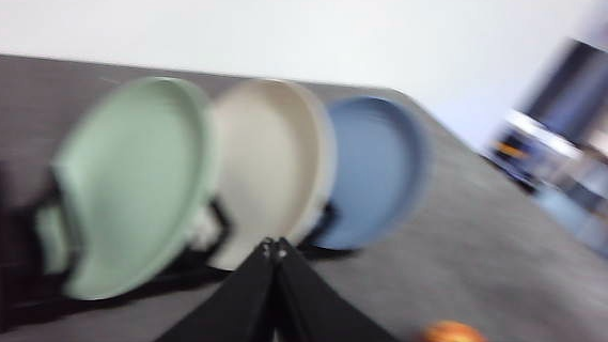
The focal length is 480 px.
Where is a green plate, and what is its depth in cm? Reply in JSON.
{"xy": [134, 169], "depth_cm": 44.6}
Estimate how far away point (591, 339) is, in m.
0.663
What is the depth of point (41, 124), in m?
0.594
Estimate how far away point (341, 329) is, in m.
0.084
